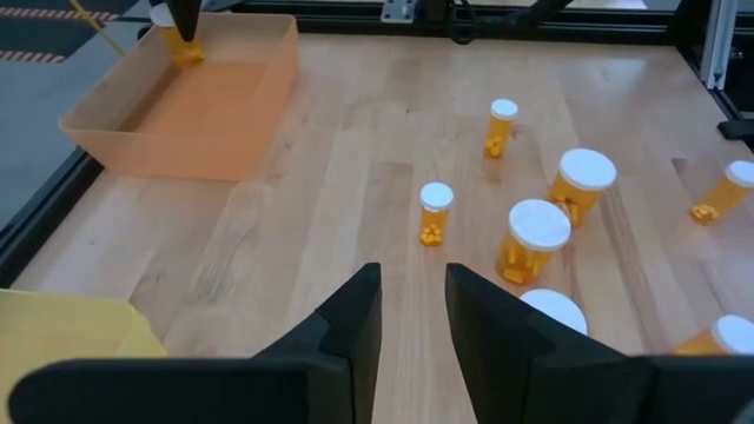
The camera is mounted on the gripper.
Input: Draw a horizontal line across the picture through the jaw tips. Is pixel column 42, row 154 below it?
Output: No.
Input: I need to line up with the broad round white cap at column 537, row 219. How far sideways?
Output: 0.108 m right, more or less.
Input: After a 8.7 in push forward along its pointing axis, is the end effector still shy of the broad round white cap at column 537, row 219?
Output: no
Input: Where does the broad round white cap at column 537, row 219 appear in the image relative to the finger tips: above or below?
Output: In the image, the broad round white cap at column 537, row 219 is above the finger tips.
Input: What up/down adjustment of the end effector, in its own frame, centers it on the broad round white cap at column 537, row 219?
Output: Move the gripper 0.045 m down.
